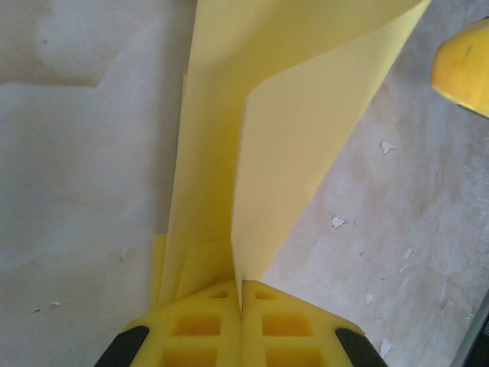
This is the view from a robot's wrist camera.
Operator: Lateral shift needed to align the end effector with the yellow paper located at x=311, y=60?
Robot: 20 millimeters right.
Operator: Along the approach axis only, how far from the fingertips to the yellow paper located at x=311, y=60?
Robot: 25 millimeters.
